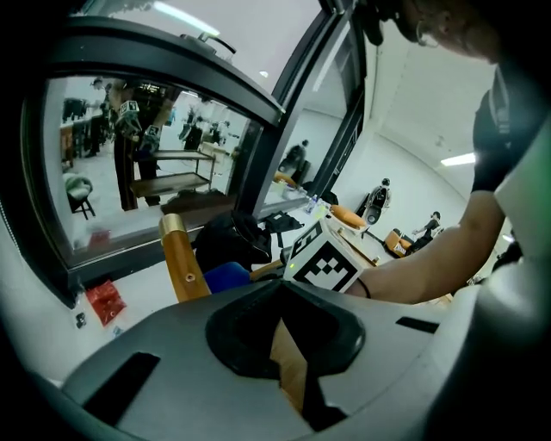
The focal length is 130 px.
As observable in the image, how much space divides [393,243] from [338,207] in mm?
2458

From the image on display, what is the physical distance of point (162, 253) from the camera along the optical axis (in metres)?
0.42

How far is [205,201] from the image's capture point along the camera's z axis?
0.71 m

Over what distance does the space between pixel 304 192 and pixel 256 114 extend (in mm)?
1759

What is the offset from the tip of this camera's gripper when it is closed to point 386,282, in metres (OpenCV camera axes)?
(0.126, 0.026, 0.015)

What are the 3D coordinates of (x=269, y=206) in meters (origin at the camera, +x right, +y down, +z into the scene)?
(-0.082, -0.119, 1.184)

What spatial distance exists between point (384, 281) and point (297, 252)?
11.9 centimetres

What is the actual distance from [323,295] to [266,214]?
959mm

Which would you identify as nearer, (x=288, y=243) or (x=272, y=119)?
(x=272, y=119)

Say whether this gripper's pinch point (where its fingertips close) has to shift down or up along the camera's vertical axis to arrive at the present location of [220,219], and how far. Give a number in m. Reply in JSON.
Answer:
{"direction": "up", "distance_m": 0.054}

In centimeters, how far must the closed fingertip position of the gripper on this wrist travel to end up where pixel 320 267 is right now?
3.7

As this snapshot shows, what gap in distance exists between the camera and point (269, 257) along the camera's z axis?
0.70 metres

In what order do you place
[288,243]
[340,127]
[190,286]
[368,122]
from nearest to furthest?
[190,286] < [288,243] < [340,127] < [368,122]

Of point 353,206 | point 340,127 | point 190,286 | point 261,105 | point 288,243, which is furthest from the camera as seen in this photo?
point 353,206

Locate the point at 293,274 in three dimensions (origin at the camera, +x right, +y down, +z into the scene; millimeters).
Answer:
(14, 56, 125)

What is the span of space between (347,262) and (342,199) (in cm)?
328.7

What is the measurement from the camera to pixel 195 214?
2.161 feet

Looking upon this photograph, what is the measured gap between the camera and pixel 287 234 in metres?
1.01

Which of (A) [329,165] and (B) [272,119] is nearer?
(B) [272,119]

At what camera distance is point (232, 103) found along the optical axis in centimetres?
34.4

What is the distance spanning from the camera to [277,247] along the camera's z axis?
0.83m

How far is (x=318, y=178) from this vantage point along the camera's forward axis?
6.769 feet

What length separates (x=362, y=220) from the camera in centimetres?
181.2

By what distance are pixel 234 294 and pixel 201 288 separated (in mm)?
39

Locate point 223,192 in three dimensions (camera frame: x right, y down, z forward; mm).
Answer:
(-361, -175, 799)

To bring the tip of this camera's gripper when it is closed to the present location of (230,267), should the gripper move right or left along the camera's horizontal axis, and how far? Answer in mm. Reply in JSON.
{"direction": "left", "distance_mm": 91}

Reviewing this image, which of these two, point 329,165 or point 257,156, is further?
point 329,165
